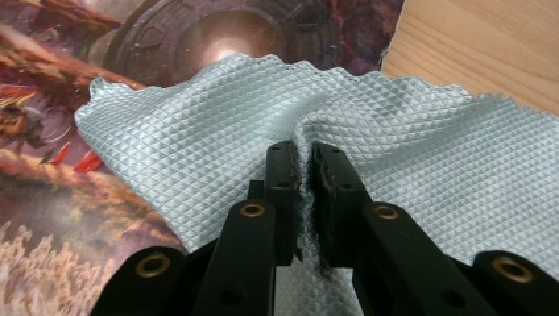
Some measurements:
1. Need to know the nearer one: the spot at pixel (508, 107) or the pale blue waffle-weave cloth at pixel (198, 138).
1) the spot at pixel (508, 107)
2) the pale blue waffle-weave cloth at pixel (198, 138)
2
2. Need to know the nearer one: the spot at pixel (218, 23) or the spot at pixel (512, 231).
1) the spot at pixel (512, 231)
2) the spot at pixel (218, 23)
1
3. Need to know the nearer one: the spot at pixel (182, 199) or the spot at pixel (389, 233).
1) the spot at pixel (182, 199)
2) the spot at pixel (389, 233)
2
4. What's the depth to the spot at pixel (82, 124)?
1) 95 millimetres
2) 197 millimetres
1
